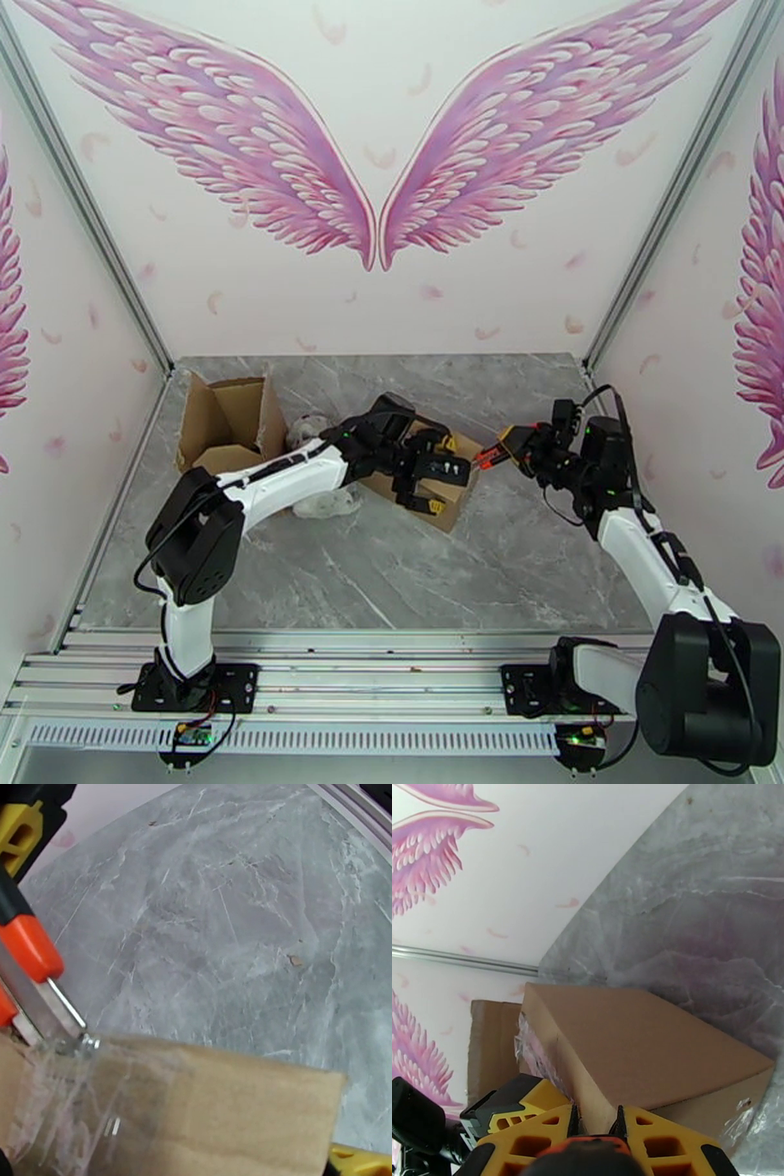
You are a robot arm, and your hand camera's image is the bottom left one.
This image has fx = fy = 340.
<question>fingertips to the orange utility knife @ (x=23, y=942), full move in tool frame pls
Measure in cm.</question>
<answer>left: 3.9, up: 5.8 and forward: 3.0</answer>
<question>Let me know the depth of the tape-sealed brown cardboard box @ (x=217, y=1136). Measure in cm.</question>
<answer>6.8</answer>
<question>Compute the lateral displacement of the tape-sealed brown cardboard box @ (x=217, y=1136) from the center of the fingertips. Measure in cm.</question>
<answer>right: 1.1</answer>
<question>On the wrist camera, does the arm need to shift up or down to be pointed dead at the tape-sealed brown cardboard box @ (x=217, y=1136)?</question>
<answer>up</answer>
